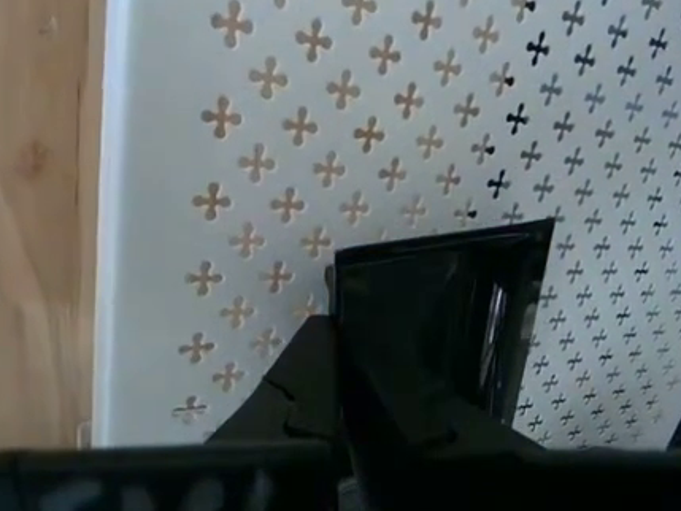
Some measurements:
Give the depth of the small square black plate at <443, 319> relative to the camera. ~136 millimeters
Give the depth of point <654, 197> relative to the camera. ~162 millimeters
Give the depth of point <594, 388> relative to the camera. ~189 millimeters
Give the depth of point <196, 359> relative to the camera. ~108 millimeters
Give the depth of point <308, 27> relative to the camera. ~93 millimeters
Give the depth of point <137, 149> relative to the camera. ~86 millimeters
